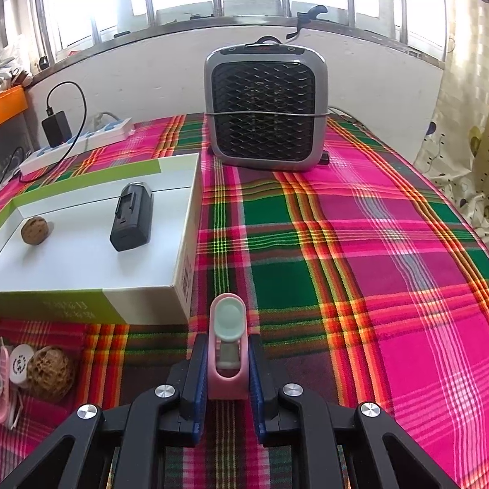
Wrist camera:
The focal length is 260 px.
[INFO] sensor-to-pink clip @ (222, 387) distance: 10cm
